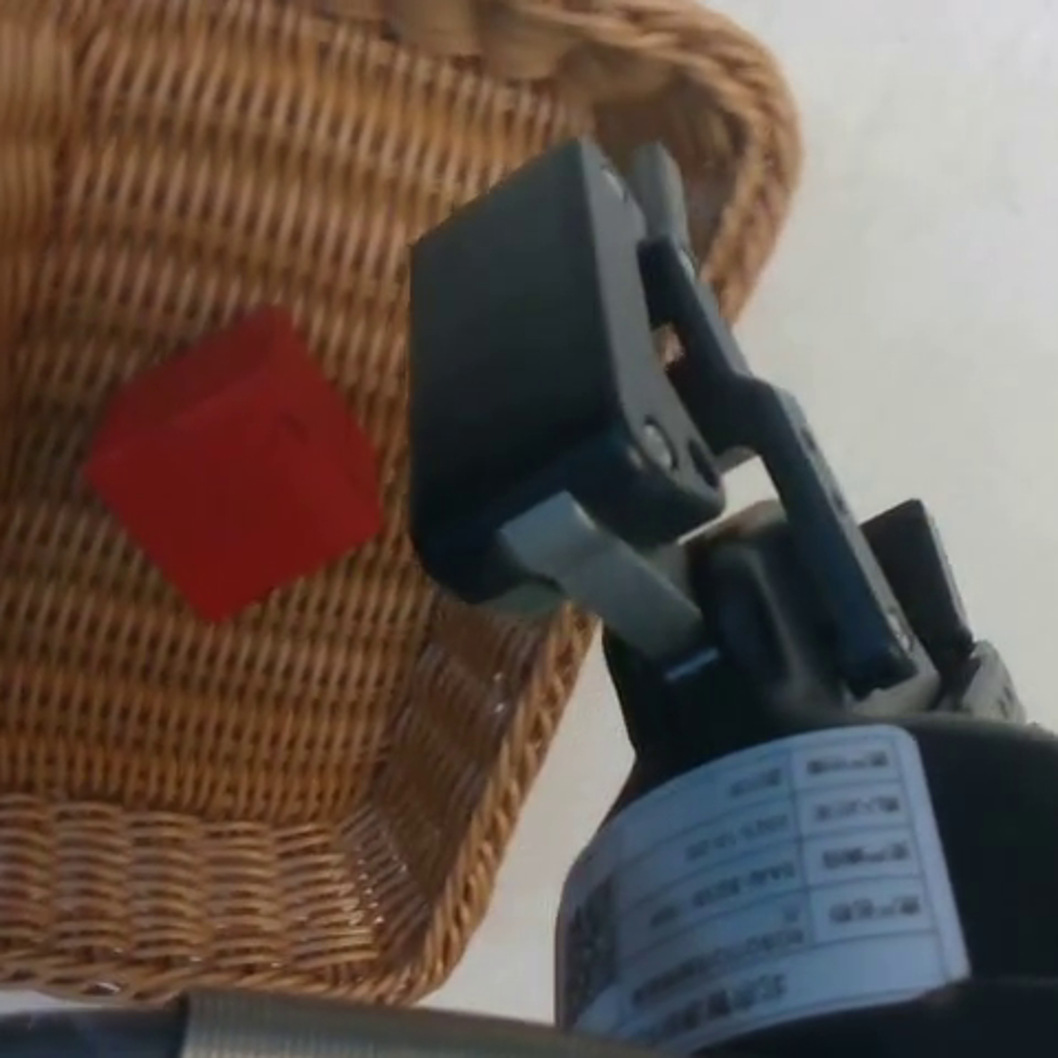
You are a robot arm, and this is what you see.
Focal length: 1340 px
Can you estimate how wide the cube at 234,463 actually is?
(A) 6.6 centimetres (B) 3.2 centimetres
Answer: A
